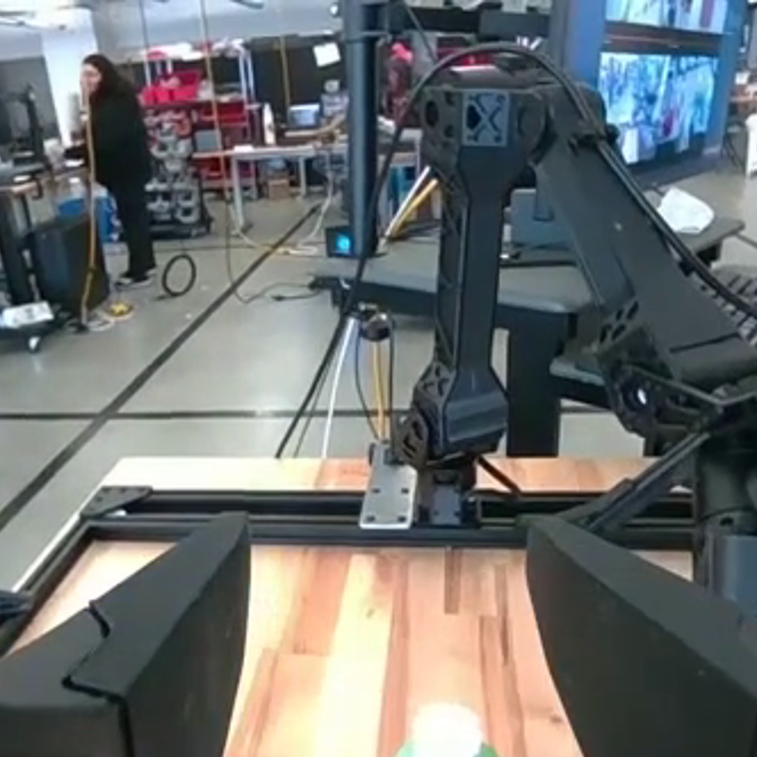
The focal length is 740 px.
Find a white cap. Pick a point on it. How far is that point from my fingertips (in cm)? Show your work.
Where the fingertips would meet: pixel (392, 546), depth ≈ 11.0 cm
White cap: pixel (445, 726), depth ≈ 30.0 cm
Forward = object depth - fingertip depth = 30.0 - 11.0 = 19.0 cm
Right of the fingertips ≈ 4.0 cm
Down from the fingertips ≈ 10.7 cm
Straight-line distance = sqrt(forward^2 + right^2 + down^2) = sqrt(19.0^2 + 4.0^2 + 10.7^2) = 22.2 cm
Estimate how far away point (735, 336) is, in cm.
40.9
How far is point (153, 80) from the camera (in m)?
5.21
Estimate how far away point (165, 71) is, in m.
5.24
